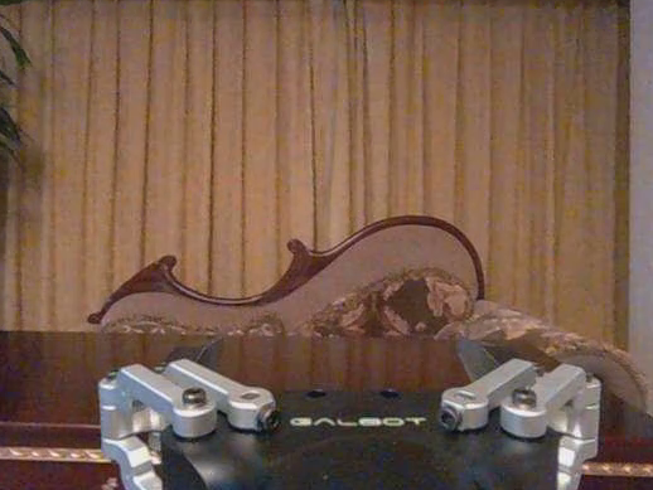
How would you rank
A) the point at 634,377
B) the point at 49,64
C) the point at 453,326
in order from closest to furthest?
the point at 634,377 < the point at 453,326 < the point at 49,64

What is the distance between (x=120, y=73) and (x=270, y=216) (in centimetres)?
113.6

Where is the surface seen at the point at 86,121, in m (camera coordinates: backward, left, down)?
(-2.648, 1.317, -0.679)

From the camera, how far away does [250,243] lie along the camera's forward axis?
2.685 m

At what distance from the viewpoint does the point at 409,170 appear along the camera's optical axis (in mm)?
2682

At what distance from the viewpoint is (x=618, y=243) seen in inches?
105.71

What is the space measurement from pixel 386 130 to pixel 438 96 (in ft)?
1.119

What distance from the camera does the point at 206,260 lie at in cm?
267.8

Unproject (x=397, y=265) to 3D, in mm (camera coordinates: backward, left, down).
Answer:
(-2067, -296, 83)

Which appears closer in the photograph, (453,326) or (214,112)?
(453,326)

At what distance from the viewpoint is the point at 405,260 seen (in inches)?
81.75

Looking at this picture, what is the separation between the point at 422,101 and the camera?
2.678 metres

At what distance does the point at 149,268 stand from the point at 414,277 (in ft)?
3.746

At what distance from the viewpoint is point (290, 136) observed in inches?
104.18

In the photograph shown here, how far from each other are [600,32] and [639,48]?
558 millimetres

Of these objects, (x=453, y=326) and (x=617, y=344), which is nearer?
(x=453, y=326)

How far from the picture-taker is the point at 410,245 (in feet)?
6.924

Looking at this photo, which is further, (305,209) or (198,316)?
(305,209)

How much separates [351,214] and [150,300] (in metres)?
1.119

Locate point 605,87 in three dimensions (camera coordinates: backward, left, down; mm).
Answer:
(-2677, -1524, -862)

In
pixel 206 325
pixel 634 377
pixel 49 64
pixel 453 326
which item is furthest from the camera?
pixel 49 64

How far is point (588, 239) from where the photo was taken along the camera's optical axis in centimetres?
269.1

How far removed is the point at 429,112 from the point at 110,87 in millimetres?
1750
